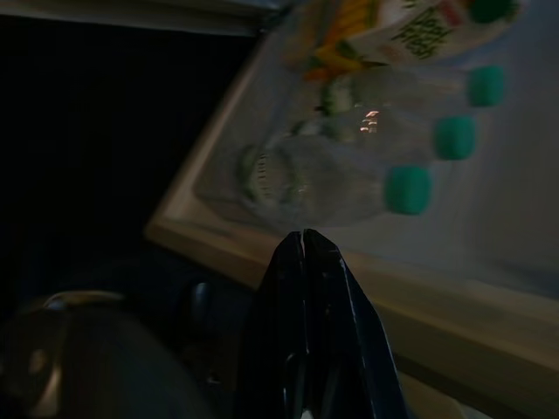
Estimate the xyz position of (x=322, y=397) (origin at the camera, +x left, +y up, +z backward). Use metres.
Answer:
(-0.008, -0.036, -0.068)

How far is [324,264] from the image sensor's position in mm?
82

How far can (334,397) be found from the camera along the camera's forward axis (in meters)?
0.064

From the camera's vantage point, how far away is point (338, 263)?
0.271 ft

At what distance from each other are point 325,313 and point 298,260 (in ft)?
0.060

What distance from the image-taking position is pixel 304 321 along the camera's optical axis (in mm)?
72

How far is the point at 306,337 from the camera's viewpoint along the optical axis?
6.8 centimetres

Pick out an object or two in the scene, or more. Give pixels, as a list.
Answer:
- juice carton (393, 30)

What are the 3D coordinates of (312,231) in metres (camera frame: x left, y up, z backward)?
(-0.009, -0.006, -0.102)

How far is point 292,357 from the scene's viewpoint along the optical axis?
66 mm

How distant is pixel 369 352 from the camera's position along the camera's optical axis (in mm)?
66

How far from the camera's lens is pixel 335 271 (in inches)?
3.15
